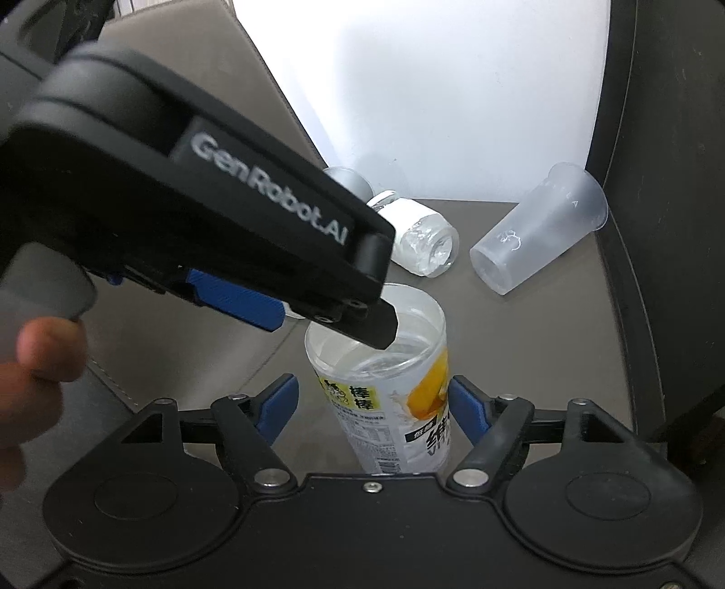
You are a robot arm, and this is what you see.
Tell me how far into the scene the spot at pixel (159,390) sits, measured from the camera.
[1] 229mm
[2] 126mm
[1] 229mm
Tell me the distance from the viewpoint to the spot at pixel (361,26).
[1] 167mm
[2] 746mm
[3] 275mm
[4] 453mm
[3] 275mm
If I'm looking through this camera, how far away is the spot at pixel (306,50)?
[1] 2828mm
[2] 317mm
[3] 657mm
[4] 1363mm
[2] 317mm
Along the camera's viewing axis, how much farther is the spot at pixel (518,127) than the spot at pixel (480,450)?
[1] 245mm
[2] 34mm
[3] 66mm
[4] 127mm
[1] 245mm
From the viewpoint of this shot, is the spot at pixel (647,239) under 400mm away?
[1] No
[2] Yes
[2] Yes
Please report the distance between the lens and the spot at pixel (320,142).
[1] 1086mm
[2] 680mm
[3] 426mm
[3] 426mm
